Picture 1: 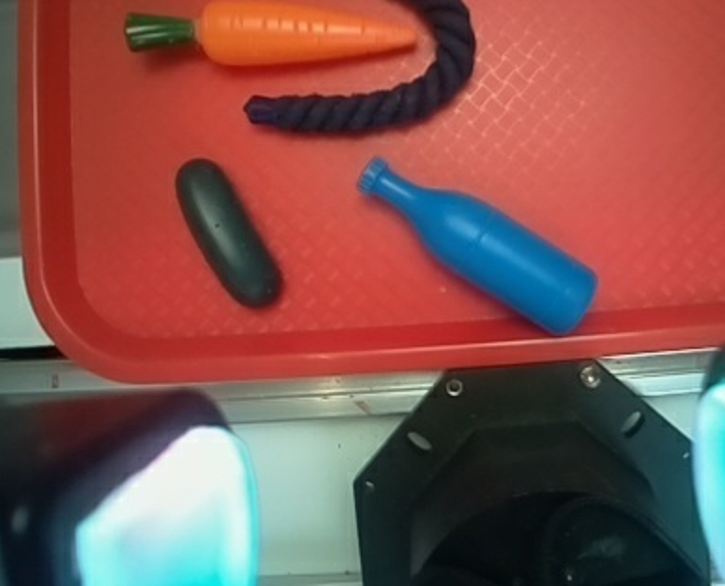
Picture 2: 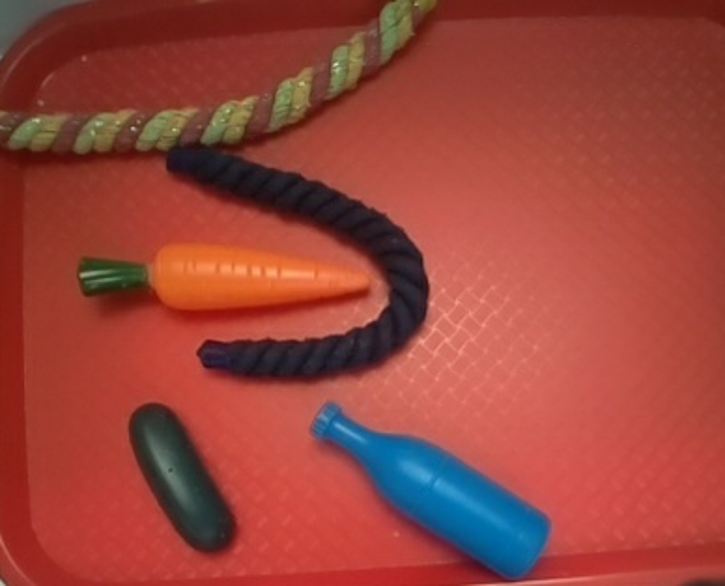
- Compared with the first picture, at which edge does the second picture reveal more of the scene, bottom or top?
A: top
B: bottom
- A
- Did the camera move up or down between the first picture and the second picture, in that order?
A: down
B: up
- B
